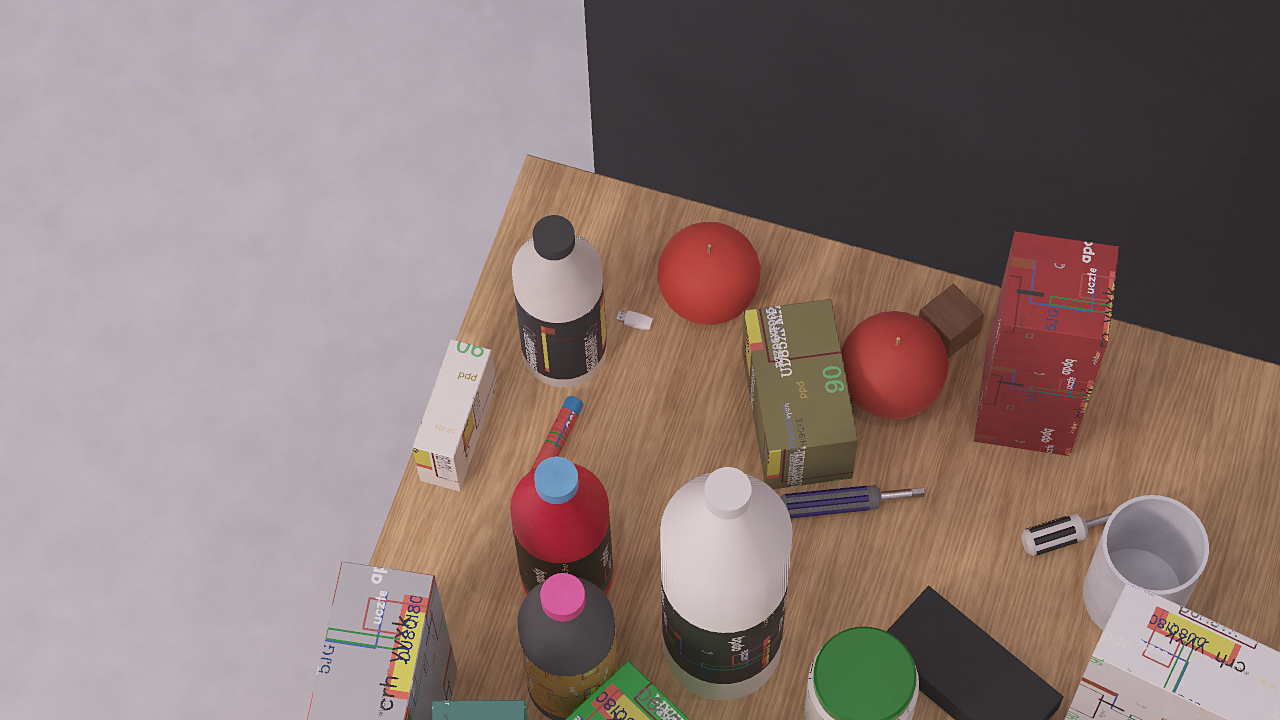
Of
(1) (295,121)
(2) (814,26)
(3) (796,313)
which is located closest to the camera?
(3) (796,313)

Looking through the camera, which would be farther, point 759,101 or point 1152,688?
point 759,101

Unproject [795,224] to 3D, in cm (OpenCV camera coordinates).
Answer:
(14.4, -12.6, 257.6)

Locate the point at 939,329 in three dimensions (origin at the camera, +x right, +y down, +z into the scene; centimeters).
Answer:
(22.9, -2.3, 212.3)

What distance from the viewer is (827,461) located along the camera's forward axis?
207.1 centimetres

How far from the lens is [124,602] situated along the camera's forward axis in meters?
2.761

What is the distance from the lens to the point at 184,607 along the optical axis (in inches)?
108.58

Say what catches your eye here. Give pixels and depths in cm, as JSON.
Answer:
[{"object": "box", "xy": [799, 394], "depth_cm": 205.7}, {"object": "cube", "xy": [953, 318], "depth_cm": 212.7}]

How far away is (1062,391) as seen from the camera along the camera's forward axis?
2011mm

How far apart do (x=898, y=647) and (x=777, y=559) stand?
6.44 inches

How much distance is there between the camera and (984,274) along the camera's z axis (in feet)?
8.351

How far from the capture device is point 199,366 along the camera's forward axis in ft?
9.402

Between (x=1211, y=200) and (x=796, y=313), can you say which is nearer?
(x=796, y=313)

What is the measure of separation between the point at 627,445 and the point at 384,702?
37.3cm

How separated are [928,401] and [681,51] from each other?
0.437 m

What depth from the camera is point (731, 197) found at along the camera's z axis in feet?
8.425

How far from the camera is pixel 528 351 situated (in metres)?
2.113

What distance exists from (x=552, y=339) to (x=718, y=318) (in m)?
0.140
